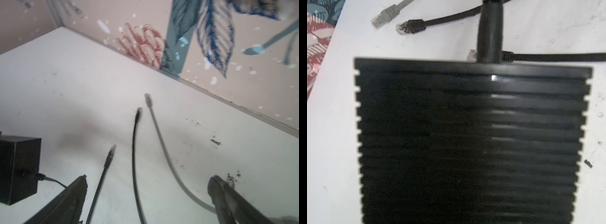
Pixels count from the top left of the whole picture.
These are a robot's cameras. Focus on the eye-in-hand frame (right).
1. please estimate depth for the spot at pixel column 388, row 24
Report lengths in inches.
12.8 inches.
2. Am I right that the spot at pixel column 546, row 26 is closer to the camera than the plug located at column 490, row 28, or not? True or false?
False.
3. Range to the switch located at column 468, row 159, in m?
0.062 meters.
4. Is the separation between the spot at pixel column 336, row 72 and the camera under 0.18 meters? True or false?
False.
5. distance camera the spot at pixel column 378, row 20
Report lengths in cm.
32.1 centimeters.
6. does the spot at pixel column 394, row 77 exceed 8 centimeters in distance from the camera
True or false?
False.
